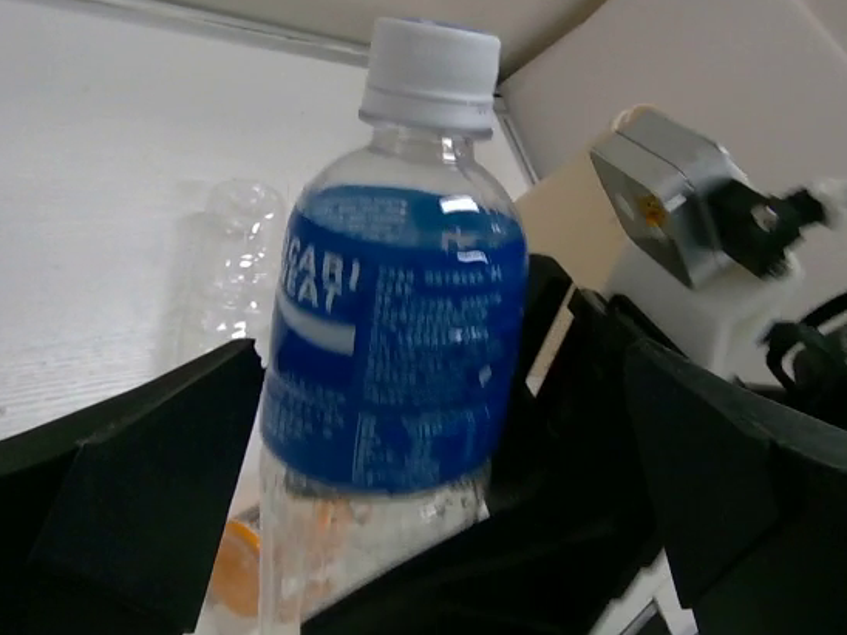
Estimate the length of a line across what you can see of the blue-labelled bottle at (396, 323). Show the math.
Real size ≈ 14.8 cm
Endpoints: (361, 583), (438, 24)
Size in pixels = √((438 - 361)² + (583 - 24)²) = 564 px
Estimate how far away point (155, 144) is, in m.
0.509
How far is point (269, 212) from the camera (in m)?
0.556
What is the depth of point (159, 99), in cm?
53.2
